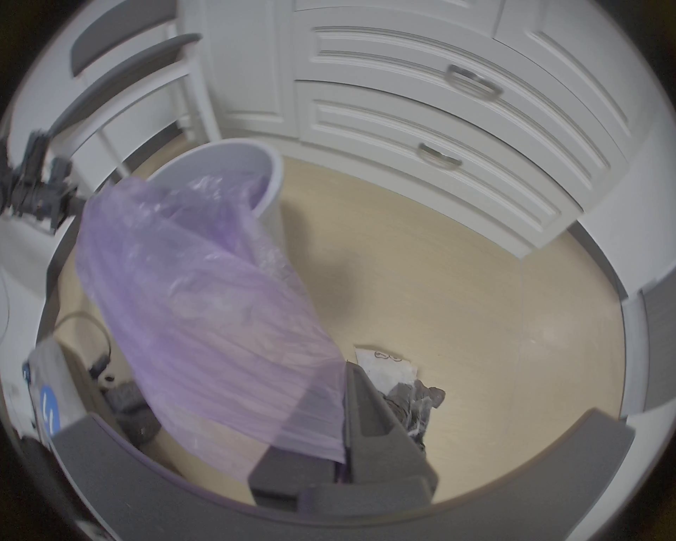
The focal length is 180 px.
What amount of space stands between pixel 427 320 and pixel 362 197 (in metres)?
0.362

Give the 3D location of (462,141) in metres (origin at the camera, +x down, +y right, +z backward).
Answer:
(-0.279, 0.268, -0.293)

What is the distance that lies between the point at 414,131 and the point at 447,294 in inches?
14.88

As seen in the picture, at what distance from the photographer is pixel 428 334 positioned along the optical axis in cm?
33.3

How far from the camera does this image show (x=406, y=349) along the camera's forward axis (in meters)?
0.319

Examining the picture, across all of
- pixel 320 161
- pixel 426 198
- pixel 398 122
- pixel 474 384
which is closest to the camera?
pixel 474 384

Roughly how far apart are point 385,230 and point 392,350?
28.2cm

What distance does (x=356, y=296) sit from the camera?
365 millimetres

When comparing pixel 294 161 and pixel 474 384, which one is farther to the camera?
pixel 294 161

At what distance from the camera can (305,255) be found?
0.403m

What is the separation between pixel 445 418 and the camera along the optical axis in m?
0.257

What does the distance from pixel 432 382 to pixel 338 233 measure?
38.0 cm

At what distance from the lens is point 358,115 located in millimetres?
358

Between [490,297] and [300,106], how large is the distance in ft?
2.324

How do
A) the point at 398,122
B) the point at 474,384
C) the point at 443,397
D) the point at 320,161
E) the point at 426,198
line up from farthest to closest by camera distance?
the point at 320,161
the point at 426,198
the point at 398,122
the point at 474,384
the point at 443,397

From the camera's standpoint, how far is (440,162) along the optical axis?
0.363 metres

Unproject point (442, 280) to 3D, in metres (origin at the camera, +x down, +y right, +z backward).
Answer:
(0.023, 0.244, -0.389)

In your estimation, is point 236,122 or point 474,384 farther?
point 236,122

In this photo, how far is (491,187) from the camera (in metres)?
0.334

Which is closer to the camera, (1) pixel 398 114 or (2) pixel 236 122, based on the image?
(1) pixel 398 114

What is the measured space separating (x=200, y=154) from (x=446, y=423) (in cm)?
61.8

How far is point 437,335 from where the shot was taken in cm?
33.2

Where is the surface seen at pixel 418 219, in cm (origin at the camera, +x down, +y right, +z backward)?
(-14.1, 22.2, -46.9)
